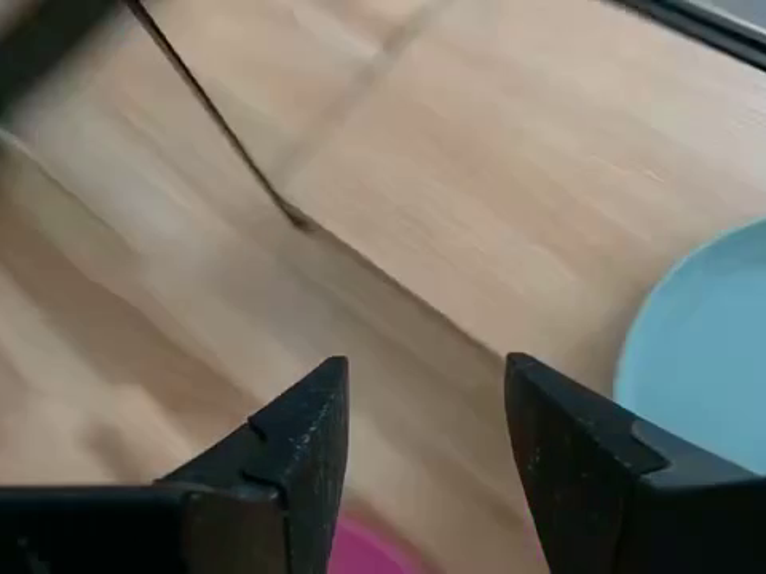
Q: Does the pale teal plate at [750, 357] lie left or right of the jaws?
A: Right.
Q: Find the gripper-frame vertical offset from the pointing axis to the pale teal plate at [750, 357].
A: Down by 4.3 cm.
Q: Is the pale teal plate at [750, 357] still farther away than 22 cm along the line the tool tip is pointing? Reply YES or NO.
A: NO.
